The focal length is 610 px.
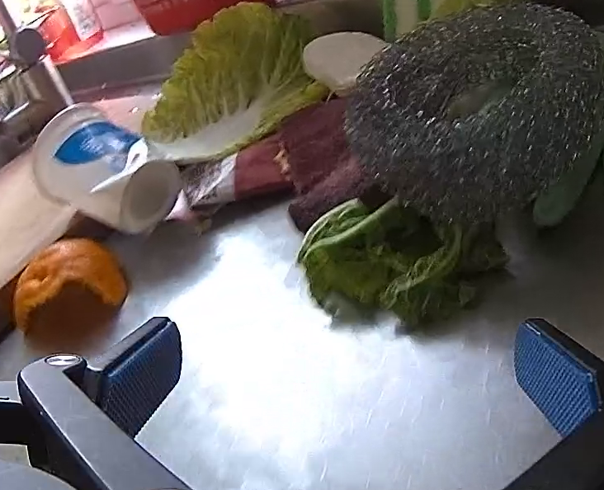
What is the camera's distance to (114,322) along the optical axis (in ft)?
0.947

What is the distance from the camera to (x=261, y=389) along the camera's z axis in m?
0.218

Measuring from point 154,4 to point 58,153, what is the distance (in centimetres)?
22.6

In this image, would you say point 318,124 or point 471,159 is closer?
point 471,159

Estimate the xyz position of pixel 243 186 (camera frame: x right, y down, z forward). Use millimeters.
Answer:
(-33, -32, 331)

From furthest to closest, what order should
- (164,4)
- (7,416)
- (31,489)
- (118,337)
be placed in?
(164,4), (118,337), (7,416), (31,489)

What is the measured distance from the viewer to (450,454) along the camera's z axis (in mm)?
167

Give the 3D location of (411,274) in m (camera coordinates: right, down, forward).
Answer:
(0.041, 0.011, 0.226)

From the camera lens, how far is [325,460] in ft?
0.599

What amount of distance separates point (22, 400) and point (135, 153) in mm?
284

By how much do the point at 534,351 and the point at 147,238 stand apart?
268 millimetres

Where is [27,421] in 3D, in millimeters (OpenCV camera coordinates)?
(-44, 29, 87)

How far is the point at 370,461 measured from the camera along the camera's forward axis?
176 millimetres

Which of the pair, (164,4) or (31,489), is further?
(164,4)

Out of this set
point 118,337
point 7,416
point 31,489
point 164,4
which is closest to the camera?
point 31,489

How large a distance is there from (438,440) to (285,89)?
1.025 feet

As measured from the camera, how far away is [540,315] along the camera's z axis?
0.191m

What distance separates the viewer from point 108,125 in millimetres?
371

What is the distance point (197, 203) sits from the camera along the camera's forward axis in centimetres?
33.6

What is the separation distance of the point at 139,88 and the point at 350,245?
0.460m

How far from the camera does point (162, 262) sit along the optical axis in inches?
12.37

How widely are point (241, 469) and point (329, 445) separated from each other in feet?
0.103

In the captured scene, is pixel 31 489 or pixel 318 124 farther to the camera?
pixel 318 124
